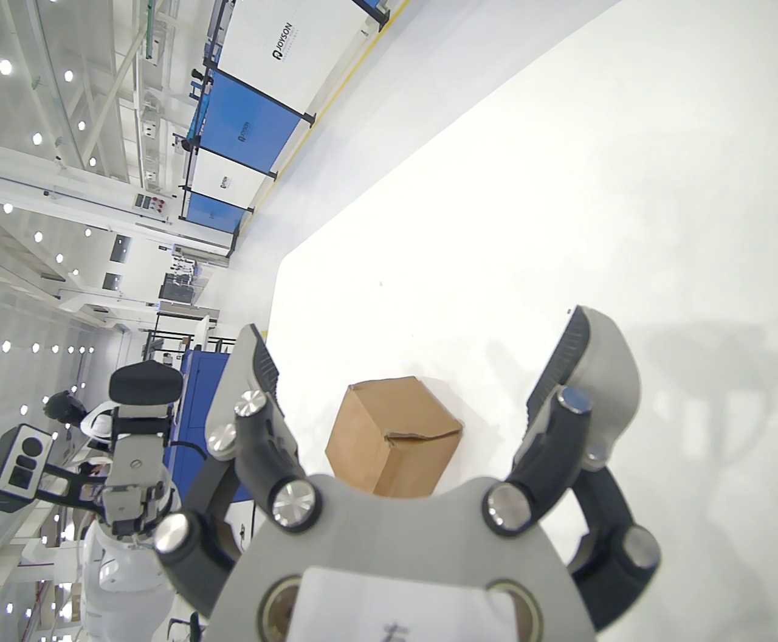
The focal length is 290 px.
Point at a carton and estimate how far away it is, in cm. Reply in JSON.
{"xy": [390, 425], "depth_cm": 22.6}
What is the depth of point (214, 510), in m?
0.068
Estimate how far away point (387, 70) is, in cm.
222.9
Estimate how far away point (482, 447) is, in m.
0.247
